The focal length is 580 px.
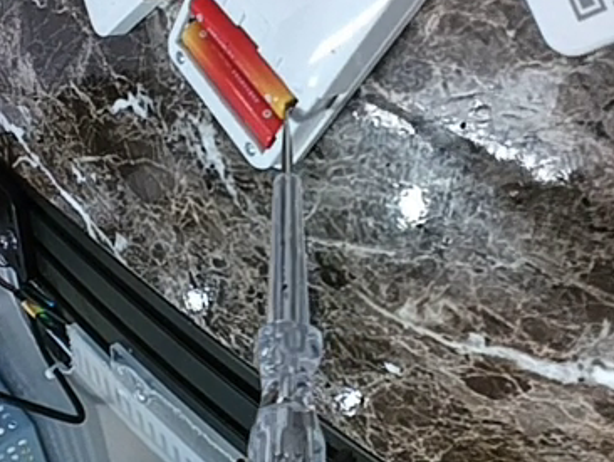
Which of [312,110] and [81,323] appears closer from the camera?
[312,110]

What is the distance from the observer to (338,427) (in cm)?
19.5

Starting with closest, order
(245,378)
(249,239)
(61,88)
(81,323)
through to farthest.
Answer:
(249,239) < (245,378) < (61,88) < (81,323)

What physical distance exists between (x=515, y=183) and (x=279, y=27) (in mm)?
65

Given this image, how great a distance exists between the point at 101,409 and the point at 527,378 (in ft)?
0.995

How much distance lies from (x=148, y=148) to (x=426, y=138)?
0.118 metres

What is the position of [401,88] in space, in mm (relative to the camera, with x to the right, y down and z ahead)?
(22, -33, 131)

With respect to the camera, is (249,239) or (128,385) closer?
(249,239)

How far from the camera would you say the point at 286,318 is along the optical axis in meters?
0.103

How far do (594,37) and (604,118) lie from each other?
0.091 ft

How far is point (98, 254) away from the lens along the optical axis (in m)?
0.275

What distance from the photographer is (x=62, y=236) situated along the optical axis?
0.984 feet

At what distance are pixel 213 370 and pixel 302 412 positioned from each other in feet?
0.502

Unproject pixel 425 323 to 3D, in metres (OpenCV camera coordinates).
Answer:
(0.032, 0.025, 0.152)

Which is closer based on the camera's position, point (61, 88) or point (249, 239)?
point (249, 239)

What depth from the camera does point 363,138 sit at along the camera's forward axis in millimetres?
144

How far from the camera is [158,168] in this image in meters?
0.210

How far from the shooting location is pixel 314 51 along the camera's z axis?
12.5 centimetres

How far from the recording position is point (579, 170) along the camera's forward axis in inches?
4.31

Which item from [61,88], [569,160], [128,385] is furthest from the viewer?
[128,385]

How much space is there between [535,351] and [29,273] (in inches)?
12.61

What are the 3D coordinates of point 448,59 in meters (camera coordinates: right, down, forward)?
(0.031, -0.037, 0.120)

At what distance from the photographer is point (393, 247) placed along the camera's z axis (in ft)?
0.493
